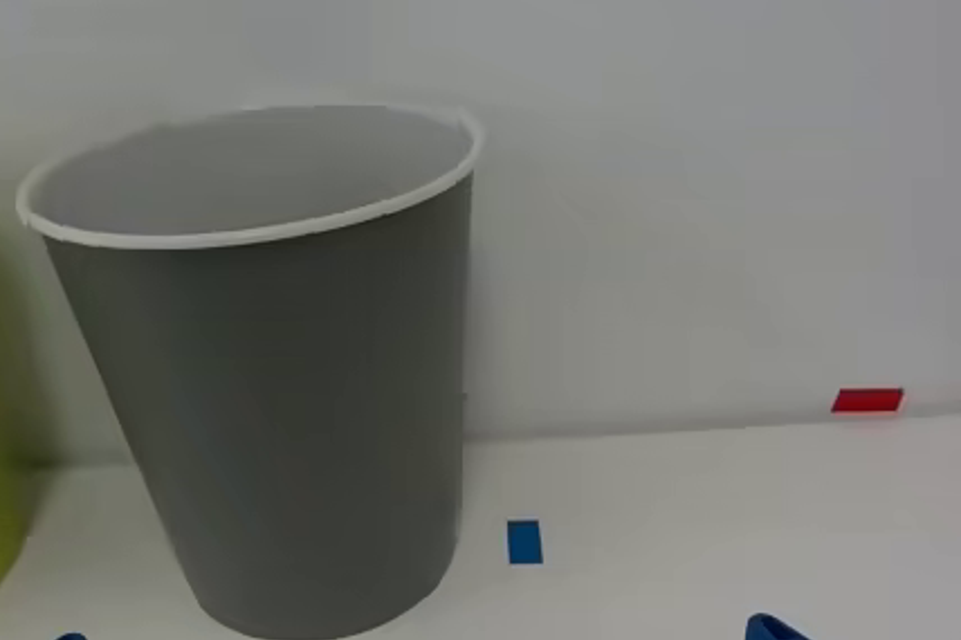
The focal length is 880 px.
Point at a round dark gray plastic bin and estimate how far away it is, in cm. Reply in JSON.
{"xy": [286, 344], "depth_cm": 33.9}
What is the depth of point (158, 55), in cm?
46.0
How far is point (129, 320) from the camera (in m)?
0.34
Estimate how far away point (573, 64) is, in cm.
46.5
